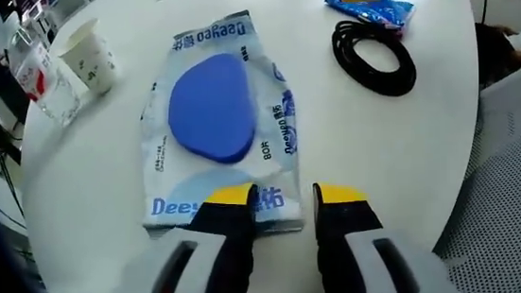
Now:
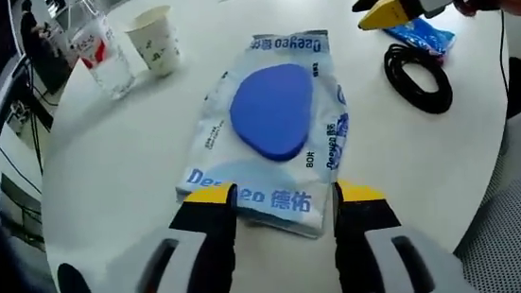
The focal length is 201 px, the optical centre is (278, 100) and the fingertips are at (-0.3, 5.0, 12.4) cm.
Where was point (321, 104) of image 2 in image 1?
[260, 88]
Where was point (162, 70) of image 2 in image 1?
[100, 88]
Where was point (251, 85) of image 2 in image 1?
[184, 89]
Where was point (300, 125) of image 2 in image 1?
[244, 117]
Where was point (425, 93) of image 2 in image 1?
[383, 73]
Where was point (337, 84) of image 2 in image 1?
[271, 63]
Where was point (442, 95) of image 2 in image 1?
[405, 74]
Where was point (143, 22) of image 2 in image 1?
[73, 42]
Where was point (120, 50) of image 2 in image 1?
[60, 74]
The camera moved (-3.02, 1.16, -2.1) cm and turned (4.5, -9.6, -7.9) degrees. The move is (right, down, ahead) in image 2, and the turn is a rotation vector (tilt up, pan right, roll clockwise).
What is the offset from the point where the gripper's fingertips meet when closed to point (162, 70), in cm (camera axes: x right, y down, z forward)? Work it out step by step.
In image 1: (100, 88)
Lens distortion: too large to triangulate
Depth ~ 23.2 cm
Right of the camera ~ -15.5 cm
Down from the camera ~ -4.0 cm
Offset = (right, down, depth) - fingertips = (-15.5, -4.0, 23.2) - (-0.3, 5.0, 12.4) = (-15.2, -9.0, 10.8) cm
If I closed now, would that point be between the fingertips? no
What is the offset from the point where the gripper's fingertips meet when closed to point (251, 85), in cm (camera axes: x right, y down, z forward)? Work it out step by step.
In image 1: (184, 89)
Lens distortion: too large to triangulate
Depth ~ 20.3 cm
Right of the camera = (x - centre x) * depth / focal length = (251 - 278) * 20.3 / 201 = -2.7 cm
Down from the camera = (y - centre y) * depth / focal length = (85 - 100) * 20.3 / 201 = -1.5 cm
Offset = (right, down, depth) - fingertips = (-2.7, -1.5, 20.3) - (-0.3, 5.0, 12.4) = (-2.4, -6.5, 7.9) cm
If I closed now, would that point be between the fingertips? no
